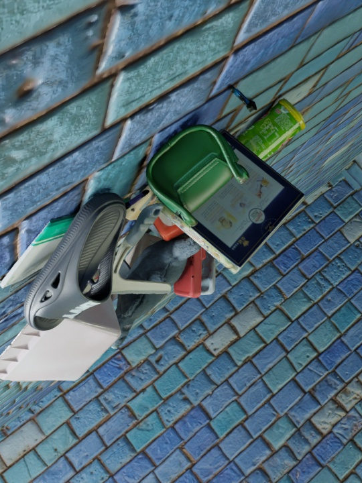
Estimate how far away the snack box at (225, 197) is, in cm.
102.8
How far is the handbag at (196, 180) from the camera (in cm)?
91.1
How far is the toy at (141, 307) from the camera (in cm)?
122.8
